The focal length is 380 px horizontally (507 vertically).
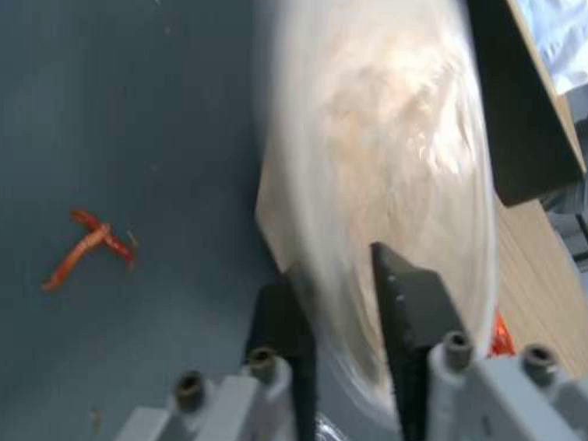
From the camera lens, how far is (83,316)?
0.460 ft

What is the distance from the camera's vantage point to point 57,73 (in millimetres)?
156

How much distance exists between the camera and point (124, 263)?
0.153 meters

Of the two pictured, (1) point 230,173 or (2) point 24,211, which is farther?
(1) point 230,173

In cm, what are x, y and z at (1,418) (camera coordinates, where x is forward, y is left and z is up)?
(11.9, 9.0, -4.6)

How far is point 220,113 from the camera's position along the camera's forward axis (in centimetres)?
20.1

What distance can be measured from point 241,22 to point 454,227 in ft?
0.481

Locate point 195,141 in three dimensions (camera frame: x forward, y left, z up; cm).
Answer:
(18.8, 4.7, 2.8)

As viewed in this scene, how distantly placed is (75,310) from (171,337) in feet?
0.116

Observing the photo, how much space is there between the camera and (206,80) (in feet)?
0.659

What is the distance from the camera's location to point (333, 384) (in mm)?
198

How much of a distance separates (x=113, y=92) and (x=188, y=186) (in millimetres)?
42

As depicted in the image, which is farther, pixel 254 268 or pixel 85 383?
pixel 254 268

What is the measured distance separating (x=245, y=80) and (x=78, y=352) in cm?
13.4

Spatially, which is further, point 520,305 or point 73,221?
point 520,305

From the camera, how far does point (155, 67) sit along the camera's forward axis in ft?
0.606

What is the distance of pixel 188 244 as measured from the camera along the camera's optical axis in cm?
17.2
